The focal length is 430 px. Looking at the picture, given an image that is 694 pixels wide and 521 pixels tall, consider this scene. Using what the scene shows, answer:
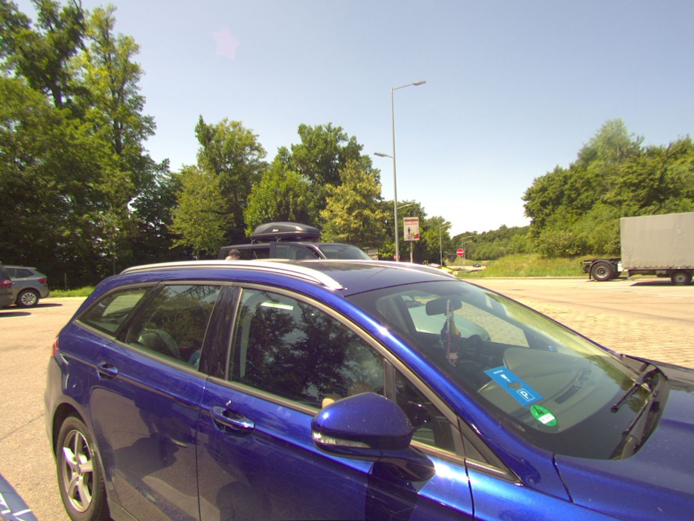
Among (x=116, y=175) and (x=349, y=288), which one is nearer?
(x=349, y=288)

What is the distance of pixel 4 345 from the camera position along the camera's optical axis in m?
8.01

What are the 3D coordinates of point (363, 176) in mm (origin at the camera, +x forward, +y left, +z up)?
(25246, -954, 4737)

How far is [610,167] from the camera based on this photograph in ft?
147

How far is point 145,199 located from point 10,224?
15.3 m

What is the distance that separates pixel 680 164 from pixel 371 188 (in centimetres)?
3463

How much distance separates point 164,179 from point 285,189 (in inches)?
592

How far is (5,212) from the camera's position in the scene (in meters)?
23.7

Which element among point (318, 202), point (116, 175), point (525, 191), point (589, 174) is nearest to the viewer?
point (116, 175)

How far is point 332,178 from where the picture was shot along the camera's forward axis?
79.9m

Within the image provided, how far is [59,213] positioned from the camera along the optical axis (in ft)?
83.1

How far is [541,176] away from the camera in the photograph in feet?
170

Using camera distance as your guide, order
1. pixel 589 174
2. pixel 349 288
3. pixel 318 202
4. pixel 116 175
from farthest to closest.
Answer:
pixel 318 202, pixel 589 174, pixel 116 175, pixel 349 288

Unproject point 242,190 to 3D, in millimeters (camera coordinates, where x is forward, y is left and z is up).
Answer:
(49556, 12148, 7864)

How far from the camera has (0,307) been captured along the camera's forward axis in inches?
500

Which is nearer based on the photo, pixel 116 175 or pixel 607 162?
pixel 116 175

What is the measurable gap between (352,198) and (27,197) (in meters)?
19.4

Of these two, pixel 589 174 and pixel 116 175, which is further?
pixel 589 174

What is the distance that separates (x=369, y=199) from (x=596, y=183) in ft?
112

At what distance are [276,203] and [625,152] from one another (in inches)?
1344

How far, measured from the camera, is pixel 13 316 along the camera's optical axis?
13246 millimetres

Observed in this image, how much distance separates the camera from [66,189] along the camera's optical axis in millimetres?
25188

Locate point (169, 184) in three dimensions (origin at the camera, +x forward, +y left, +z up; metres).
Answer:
(41.23, 17.17, 7.15)
